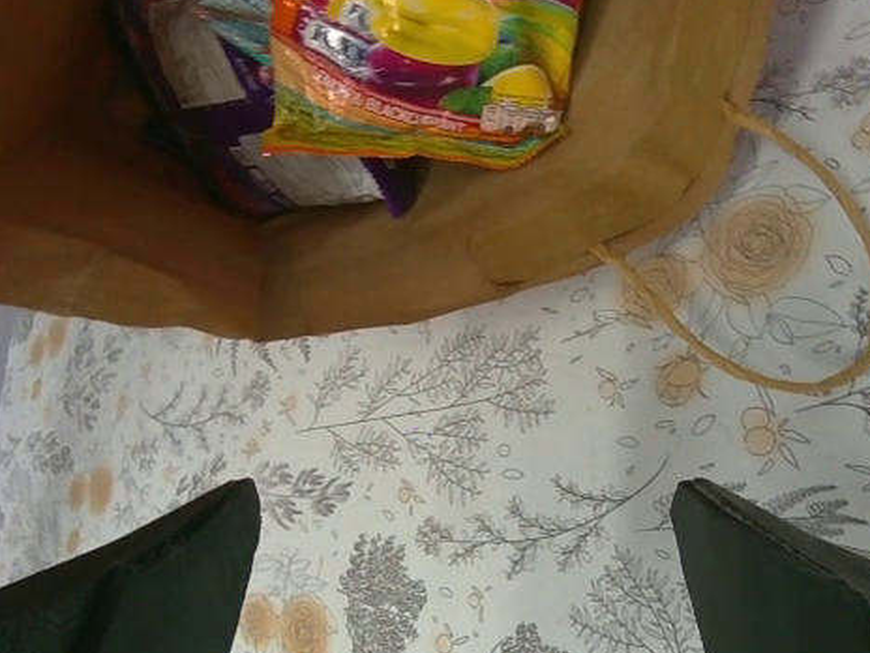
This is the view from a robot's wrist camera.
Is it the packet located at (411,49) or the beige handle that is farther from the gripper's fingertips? packet
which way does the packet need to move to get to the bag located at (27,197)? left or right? left
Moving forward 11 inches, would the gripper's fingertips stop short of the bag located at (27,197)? no
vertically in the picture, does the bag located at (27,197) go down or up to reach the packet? up
